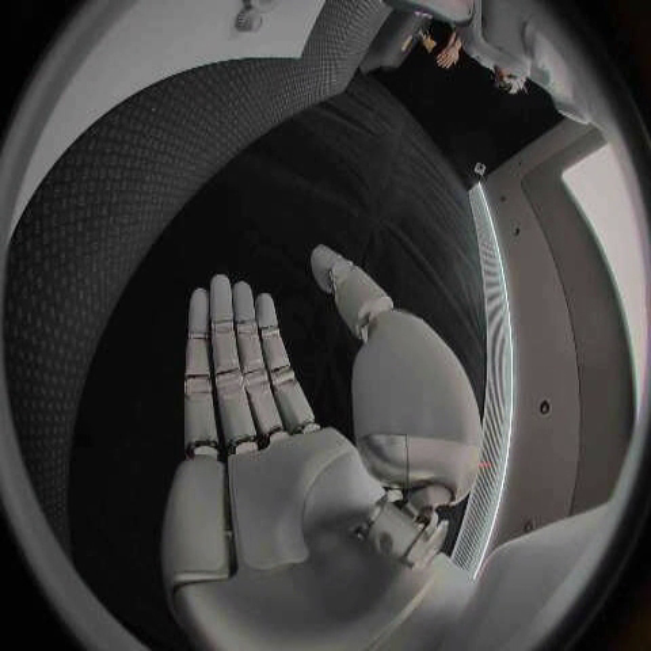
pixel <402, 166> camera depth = 39.5 inches
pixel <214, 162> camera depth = 7.4 inches
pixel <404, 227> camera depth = 34.7 inches
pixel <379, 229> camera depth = 31.4 inches
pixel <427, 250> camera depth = 36.8 inches
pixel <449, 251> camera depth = 41.5 inches
